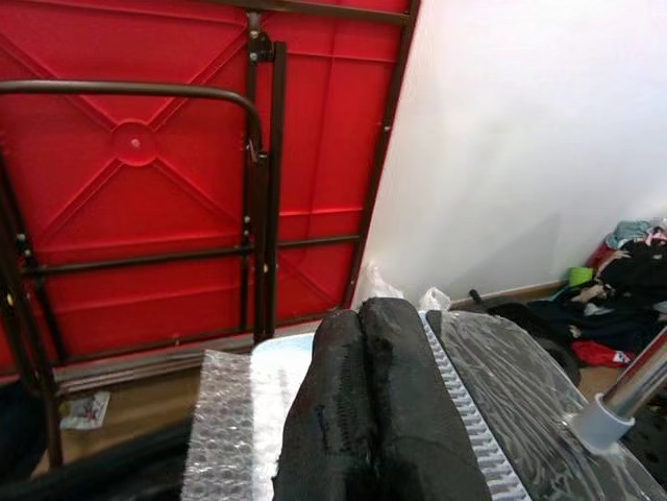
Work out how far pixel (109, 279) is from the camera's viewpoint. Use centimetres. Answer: 71.1 centimetres
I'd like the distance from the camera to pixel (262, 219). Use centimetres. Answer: 70.5 centimetres
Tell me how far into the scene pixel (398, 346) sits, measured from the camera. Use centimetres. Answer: 7.5 centimetres
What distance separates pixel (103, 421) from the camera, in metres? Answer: 0.885 metres
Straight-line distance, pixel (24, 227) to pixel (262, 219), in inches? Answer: 13.4 inches
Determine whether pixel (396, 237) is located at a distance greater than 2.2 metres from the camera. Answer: no
